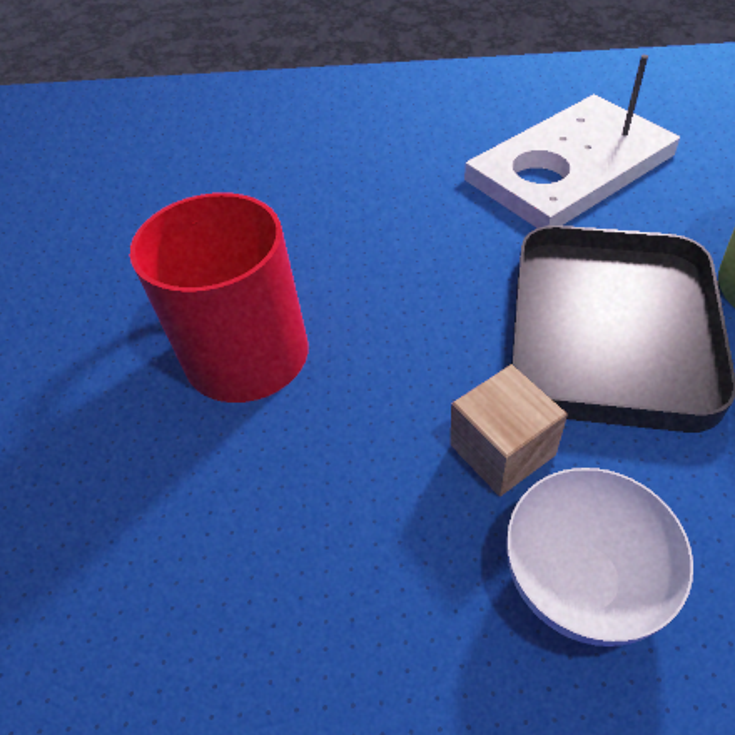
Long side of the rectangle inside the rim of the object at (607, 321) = 16.5cm
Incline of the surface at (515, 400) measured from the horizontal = 0 deg
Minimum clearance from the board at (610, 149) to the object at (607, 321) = 1.3cm
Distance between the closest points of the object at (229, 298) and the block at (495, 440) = 11.8cm
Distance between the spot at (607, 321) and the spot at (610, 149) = 19.4cm
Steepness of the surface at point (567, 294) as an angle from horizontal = 0 deg
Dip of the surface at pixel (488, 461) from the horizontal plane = 90 deg
